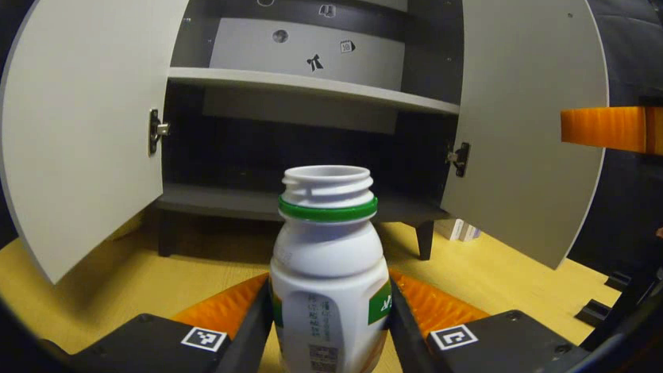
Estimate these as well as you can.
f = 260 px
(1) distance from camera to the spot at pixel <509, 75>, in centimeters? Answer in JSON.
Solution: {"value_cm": 26.3}
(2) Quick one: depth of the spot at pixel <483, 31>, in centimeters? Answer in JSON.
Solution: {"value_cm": 28.8}
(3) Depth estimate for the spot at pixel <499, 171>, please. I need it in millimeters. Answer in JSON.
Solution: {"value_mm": 301}
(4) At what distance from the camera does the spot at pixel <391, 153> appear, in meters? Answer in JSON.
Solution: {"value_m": 0.637}
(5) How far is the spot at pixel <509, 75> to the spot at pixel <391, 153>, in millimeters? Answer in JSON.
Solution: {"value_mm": 394}
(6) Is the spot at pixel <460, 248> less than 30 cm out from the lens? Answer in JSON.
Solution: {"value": false}
